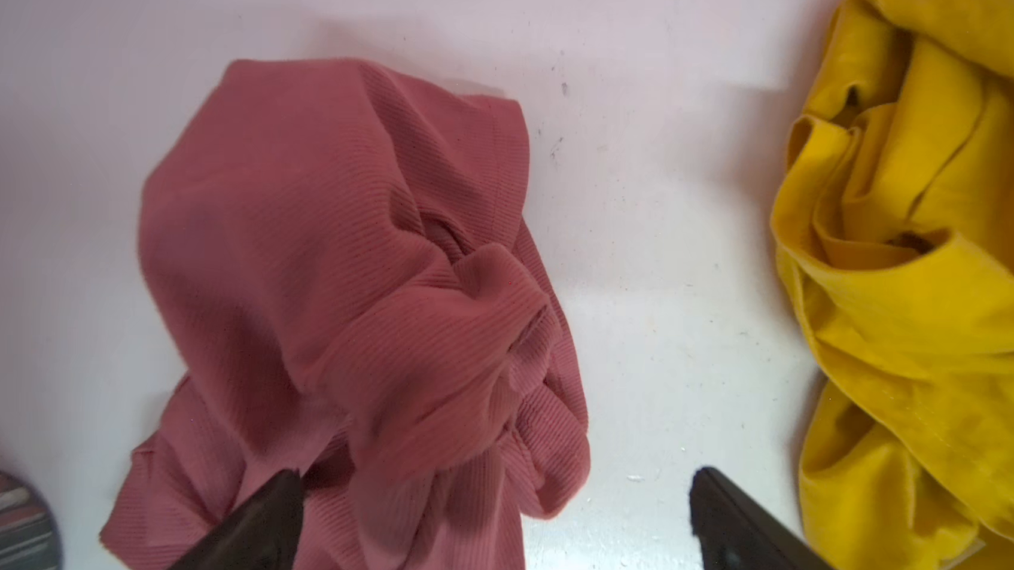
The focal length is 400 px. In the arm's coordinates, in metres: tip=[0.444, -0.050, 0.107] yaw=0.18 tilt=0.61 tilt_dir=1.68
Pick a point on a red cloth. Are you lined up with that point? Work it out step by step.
Red cloth: at (346, 276)
Spot straight below the gripper: (488, 478)
Offset right in the image ≈ -0.037 m
Offset up in the image ≈ 0.049 m
Image right, in the arm's axes = (cos(yaw), sin(yaw)) = (cos(0.18), sin(0.18)) = (0.984, 0.179)
Image up, in the arm's axes = (-sin(yaw), cos(yaw)) = (-0.179, 0.984)
Move = offset right · image right + offset up · image up = -0.037 · (0.984, 0.179) + 0.049 · (-0.179, 0.984) = (-0.045, 0.042) m
New position = tip + move = (0.444, -0.050) + (-0.045, 0.042) = (0.399, -0.008) m
Distance to move = √((-0.045)² + 0.042²) = 0.062 m
Lined up (within 0.02 m)? 0.062 ≥ 0.02, so no
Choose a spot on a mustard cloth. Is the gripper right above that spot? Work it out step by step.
Mustard cloth: at (920, 216)
Spot straight below the gripper: (488, 478)
Offset right in the image ≈ 0.175 m
Offset up in the image ≈ 0.078 m
Image right, in the arm's axes = (cos(yaw), sin(yaw)) = (cos(0.18), sin(0.18)) = (0.984, 0.179)
Image up, in the arm's axes = (-sin(yaw), cos(yaw)) = (-0.179, 0.984)
Move = offset right · image right + offset up · image up = 0.175 · (0.984, 0.179) + 0.078 · (-0.179, 0.984) = (0.158, 0.108) m
New position = tip + move = (0.444, -0.050) + (0.158, 0.108) = (0.602, 0.058) m
Distance to move = √(0.158² + 0.108²) = 0.191 m
Lined up (within 0.02 m)? 0.191 ≥ 0.02, so no
